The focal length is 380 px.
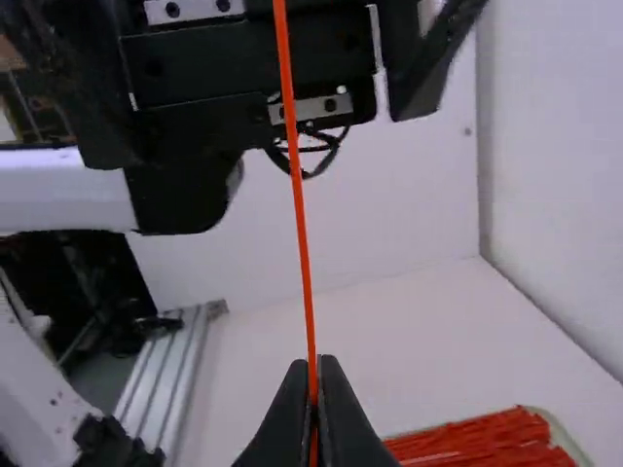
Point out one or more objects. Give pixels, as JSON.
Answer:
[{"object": "cable tie", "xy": [300, 215]}]

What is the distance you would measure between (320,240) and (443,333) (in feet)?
1.055

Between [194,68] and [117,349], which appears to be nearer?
[194,68]

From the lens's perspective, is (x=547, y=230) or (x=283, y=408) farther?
(x=547, y=230)

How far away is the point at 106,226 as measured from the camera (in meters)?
0.253

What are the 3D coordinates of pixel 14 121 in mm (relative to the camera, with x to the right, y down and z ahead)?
(-1850, -725, 2341)

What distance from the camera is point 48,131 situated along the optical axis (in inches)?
94.05

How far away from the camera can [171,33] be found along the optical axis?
14.5 cm

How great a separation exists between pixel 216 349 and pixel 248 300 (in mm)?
148

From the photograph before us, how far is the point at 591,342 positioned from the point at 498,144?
409mm

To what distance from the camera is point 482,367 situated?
0.628m

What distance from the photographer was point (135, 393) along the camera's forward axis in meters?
0.671

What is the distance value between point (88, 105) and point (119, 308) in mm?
2189

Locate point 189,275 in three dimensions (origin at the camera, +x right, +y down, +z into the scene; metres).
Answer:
(-0.279, 0.085, 0.862)

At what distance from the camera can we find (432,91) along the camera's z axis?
5.17 inches

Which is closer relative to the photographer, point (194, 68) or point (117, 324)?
point (194, 68)

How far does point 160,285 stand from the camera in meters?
0.865

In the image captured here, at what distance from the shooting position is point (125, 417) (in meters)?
0.625
